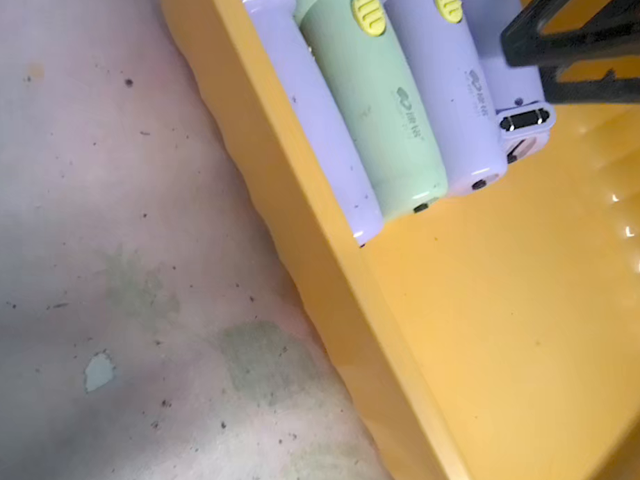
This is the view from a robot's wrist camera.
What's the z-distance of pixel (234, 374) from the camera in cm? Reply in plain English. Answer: 17.8 centimetres or so.
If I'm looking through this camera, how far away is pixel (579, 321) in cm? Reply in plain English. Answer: 26.4 centimetres from the camera.
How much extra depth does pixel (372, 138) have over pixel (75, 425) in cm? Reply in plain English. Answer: by 3.8 centimetres
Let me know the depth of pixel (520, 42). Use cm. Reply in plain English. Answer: Looks like 20.2 centimetres.
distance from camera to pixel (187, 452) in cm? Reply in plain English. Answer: Its depth is about 16.3 centimetres.
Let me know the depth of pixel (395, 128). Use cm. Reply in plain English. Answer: The camera is 18.9 centimetres from pixel (395, 128).
